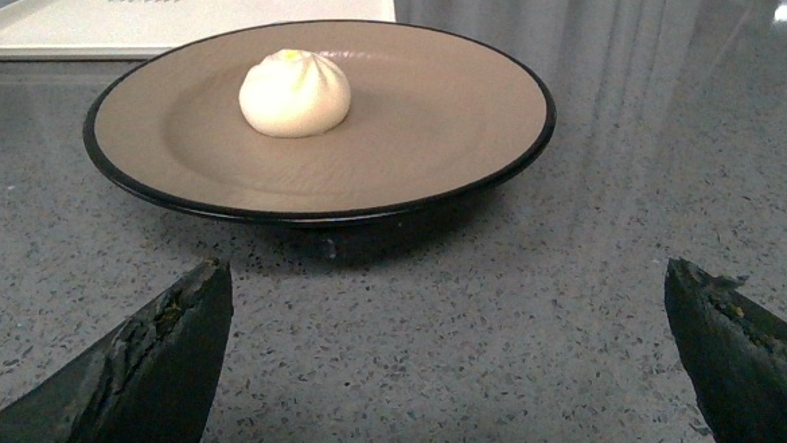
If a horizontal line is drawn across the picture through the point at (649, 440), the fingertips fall above it.
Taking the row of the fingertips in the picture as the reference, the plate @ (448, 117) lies above it.
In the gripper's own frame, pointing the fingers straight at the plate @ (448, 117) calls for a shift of 0.022 meters to the right and 0.060 meters down.
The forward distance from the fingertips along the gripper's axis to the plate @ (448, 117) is 0.188 meters.
